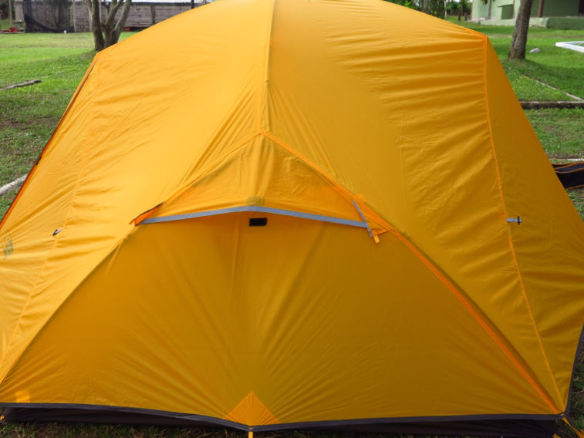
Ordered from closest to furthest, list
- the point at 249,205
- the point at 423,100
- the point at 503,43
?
the point at 249,205 → the point at 423,100 → the point at 503,43

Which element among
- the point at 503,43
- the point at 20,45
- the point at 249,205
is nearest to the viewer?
the point at 249,205

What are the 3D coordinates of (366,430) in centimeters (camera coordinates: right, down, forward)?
(31, 88, 268)

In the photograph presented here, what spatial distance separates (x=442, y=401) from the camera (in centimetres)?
263

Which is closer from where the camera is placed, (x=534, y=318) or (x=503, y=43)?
(x=534, y=318)

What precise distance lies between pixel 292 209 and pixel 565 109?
27.6 feet

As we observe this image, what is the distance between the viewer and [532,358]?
107 inches

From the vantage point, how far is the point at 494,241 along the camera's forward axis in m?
2.98

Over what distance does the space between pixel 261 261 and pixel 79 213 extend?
0.95 meters

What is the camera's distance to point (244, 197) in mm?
2633

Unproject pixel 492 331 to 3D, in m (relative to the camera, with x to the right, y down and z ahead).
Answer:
(0.82, 0.46, 2.67)

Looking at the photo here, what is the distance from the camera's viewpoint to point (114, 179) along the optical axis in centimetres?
301

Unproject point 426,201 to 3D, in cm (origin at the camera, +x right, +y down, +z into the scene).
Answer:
(59, -8, 287)

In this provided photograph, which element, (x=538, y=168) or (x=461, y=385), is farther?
(x=538, y=168)

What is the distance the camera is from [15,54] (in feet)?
66.3

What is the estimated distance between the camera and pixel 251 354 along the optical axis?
256 cm

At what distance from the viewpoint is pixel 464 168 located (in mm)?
3084

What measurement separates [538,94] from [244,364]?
370 inches

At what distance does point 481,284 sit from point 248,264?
3.28ft

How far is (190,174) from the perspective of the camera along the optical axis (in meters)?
2.76

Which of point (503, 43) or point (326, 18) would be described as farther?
point (503, 43)

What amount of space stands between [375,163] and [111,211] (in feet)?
3.92

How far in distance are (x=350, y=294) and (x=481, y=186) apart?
917mm
